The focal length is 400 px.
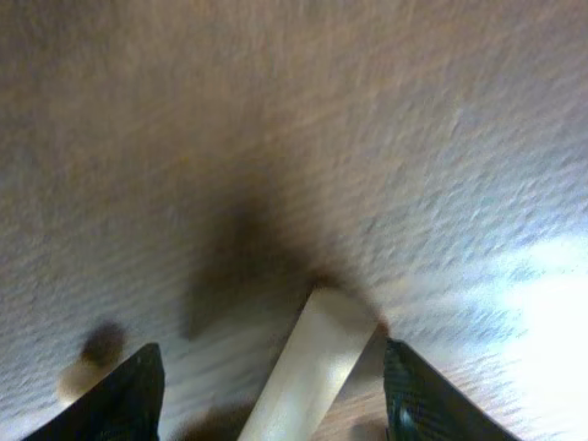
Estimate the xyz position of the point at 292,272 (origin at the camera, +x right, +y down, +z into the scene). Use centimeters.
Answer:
(-0.1, 1.3, 9.8)

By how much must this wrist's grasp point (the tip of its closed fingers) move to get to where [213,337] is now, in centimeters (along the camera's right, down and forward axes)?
(-1.3, -0.4, 0.8)

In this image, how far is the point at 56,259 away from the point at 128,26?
60mm

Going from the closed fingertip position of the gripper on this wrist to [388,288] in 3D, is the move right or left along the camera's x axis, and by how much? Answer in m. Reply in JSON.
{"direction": "right", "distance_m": 0.030}

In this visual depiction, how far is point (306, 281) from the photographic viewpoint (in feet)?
0.32

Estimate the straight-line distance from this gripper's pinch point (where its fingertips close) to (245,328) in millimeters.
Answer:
11

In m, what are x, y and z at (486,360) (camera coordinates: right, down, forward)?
(0.047, 0.035, 0.102)

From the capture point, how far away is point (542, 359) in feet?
0.33

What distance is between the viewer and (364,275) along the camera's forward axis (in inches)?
3.84

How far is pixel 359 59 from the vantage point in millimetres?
87

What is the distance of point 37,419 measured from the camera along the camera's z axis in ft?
0.36

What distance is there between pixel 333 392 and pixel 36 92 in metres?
0.10

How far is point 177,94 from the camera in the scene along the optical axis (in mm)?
89

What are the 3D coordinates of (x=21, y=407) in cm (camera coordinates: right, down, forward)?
(-7.9, 5.5, 10.9)

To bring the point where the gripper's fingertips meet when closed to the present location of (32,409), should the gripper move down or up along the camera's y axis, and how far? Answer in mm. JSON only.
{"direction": "down", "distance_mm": 21}

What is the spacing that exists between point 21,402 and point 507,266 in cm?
13.6

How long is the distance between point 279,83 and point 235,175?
23 millimetres

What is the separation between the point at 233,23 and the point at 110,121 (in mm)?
36

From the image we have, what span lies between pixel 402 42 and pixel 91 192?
0.08 meters

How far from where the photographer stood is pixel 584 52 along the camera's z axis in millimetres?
86

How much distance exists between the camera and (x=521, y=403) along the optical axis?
0.10 meters

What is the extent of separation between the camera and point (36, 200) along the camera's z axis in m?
0.10
